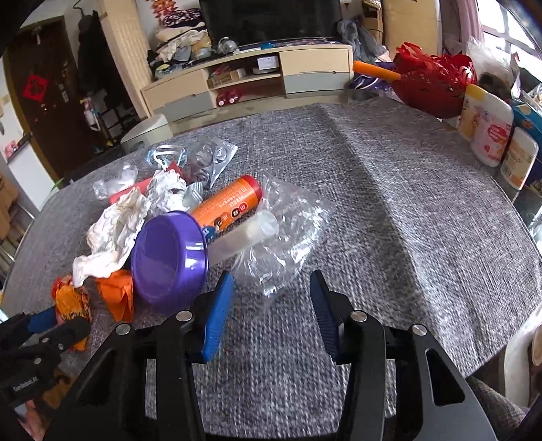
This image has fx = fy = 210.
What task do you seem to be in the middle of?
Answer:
I seem to be picking up or sorting a pile of mixed items on a grey cloth-covered table.
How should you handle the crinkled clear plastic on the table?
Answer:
Pinch a raised fold gently
Looking at this photo, is the spot at (x=156, y=123) or the spot at (x=224, y=87) farther from where the picture was taken?
Answer:
spot at (x=224, y=87)
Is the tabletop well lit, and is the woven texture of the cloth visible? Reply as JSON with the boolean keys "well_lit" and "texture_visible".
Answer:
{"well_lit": true, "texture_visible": true}
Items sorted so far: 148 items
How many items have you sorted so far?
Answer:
I have sorted 148 items so far.
depth of the spot at (x=368, y=153) relative to the spot at (x=292, y=253), how much more
Answer in m. A rough figure will do. Digits only.
Answer:
0.08
Tell me the distance from the viewpoint to the white tube seen at (x=242, y=236). Answer in m. A rough figure will do. Digits only.
Answer:
0.11
